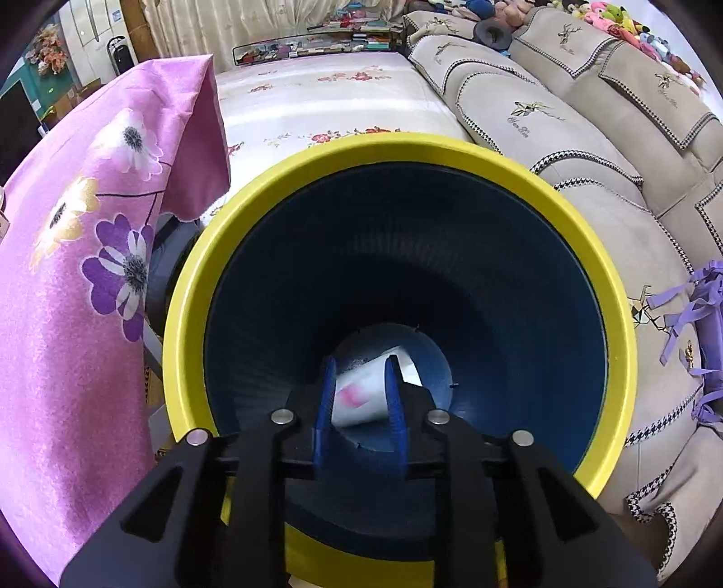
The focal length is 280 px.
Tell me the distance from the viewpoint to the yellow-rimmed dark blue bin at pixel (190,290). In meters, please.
0.10 m
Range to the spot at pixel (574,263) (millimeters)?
128 mm
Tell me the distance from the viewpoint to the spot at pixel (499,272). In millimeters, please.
175 mm
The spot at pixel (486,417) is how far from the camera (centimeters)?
17 cm
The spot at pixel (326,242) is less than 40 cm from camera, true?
Yes
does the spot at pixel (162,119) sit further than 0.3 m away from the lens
No
